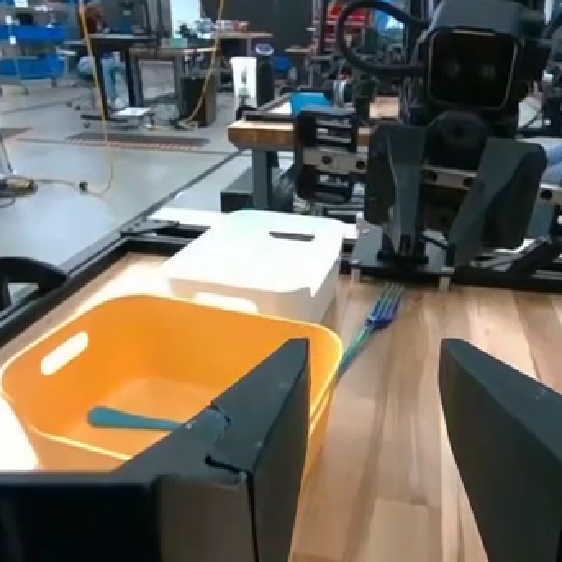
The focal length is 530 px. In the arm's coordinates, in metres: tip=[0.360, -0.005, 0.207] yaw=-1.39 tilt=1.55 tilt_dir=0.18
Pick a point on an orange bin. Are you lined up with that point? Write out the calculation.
Orange bin: at (145, 358)
Spot straight below the gripper: below the image
Offset right in the image ≈ -0.163 m
Offset up in the image ≈ 0.295 m
Image right, in the arm's axes = (cos(yaw), sin(yaw)) = (cos(-1.39), sin(-1.39)) = (0.180, -0.984)
Image up, in the arm's axes = (-sin(yaw), cos(yaw)) = (0.984, 0.180)
Move = offset right × image right + offset up × image up = -0.163 × (0.180, -0.984) + 0.295 × (0.984, 0.180) = (0.261, 0.213) m
Target = tip + move = (0.360, -0.005) + (0.261, 0.213) = (0.621, 0.208) m
Length of the move = √(0.261² + 0.213²) = 0.337 m
Lined up (within 0.02 m)? 0.337 ≥ 0.02, so no
